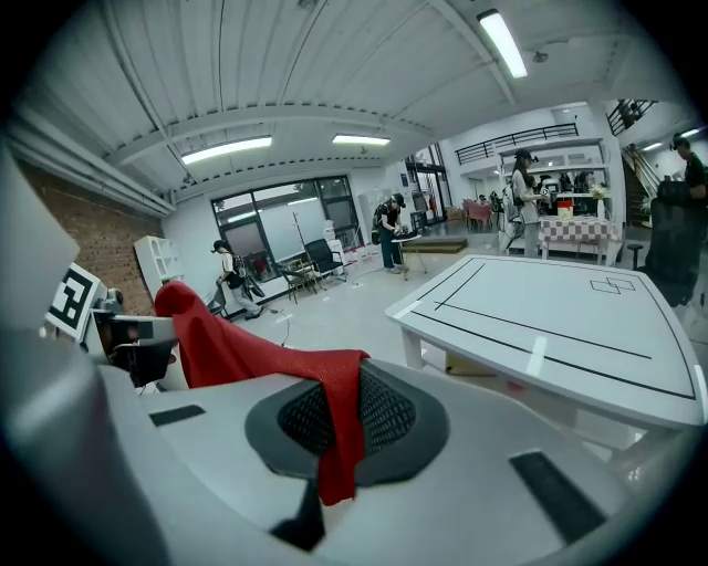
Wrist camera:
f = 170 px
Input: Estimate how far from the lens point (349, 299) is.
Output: 2.49 m.
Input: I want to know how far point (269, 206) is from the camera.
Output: 3.37 m.
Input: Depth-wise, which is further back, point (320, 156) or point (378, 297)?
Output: Point (320, 156).
